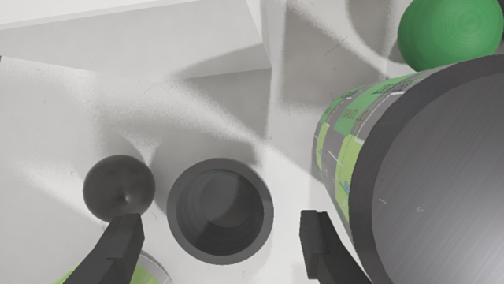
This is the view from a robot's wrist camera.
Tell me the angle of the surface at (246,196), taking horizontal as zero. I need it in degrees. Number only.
1
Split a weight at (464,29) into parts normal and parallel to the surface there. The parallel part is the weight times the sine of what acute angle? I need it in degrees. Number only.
9
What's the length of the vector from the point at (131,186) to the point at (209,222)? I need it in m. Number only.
0.051
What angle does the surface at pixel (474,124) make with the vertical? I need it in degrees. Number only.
90
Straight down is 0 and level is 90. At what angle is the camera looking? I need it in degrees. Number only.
8
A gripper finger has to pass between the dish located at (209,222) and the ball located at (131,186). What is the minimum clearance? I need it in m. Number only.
0.010
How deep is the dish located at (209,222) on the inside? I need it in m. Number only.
0.021
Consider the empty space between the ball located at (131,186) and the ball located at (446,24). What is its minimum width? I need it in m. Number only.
0.139
